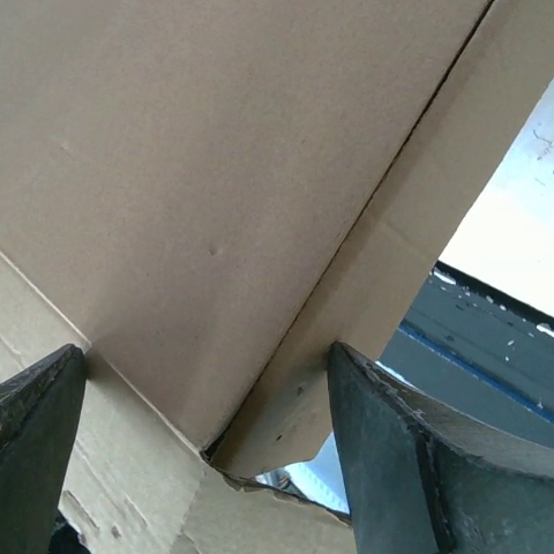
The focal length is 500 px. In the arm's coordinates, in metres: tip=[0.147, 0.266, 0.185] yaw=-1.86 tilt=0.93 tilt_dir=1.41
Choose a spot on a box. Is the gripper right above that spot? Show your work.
Box: at (140, 150)
Spot straight below the gripper: (204, 349)
Offset right in the image ≈ -0.053 m
Offset up in the image ≈ 0.032 m
Image right, in the arm's axes = (cos(yaw), sin(yaw)) = (cos(-1.86), sin(-1.86)) = (-0.285, -0.958)
Image up, in the arm's axes = (-sin(yaw), cos(yaw)) = (0.958, -0.285)
Move = offset right * image right + offset up * image up = -0.053 * (-0.285, -0.958) + 0.032 * (0.958, -0.285) = (0.046, 0.042) m
New position = tip + move = (0.147, 0.266) + (0.046, 0.042) = (0.193, 0.308) m
Distance to move = sqrt(0.046^2 + 0.042^2) = 0.062 m
Lined up (within 0.02 m)? 0.062 >= 0.02, so no
